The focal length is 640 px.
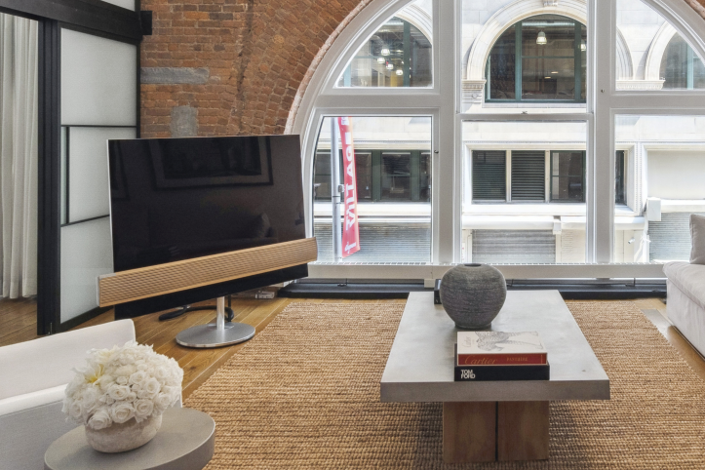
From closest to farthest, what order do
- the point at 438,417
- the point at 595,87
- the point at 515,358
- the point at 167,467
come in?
1. the point at 167,467
2. the point at 515,358
3. the point at 438,417
4. the point at 595,87

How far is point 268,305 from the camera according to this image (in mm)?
4842

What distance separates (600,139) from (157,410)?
399 cm

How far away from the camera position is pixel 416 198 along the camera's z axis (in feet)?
16.6

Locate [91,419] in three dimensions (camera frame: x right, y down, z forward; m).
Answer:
(-0.55, 0.39, 1.59)

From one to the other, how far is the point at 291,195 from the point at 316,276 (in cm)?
104

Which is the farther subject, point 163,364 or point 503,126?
point 503,126

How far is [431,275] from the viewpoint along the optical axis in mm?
4966

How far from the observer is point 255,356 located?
12.4 feet

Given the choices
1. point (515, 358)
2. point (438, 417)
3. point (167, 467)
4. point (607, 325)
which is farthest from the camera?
point (607, 325)

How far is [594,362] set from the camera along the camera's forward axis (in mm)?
2420

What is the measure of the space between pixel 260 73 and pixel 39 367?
305 centimetres

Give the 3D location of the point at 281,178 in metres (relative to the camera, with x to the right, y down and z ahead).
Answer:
(-0.42, -0.38, 4.27)

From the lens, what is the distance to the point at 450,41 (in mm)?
4746

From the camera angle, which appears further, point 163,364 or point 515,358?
point 515,358

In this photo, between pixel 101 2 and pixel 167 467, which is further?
pixel 101 2

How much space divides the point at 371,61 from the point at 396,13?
0.43 metres

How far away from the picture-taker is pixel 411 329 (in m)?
2.97

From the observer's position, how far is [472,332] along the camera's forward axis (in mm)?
2674

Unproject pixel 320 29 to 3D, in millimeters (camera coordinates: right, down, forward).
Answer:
(-217, -1546, 4766)

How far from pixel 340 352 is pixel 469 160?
6.41 feet

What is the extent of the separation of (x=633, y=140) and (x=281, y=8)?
2870 mm

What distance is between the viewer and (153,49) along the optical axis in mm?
4988
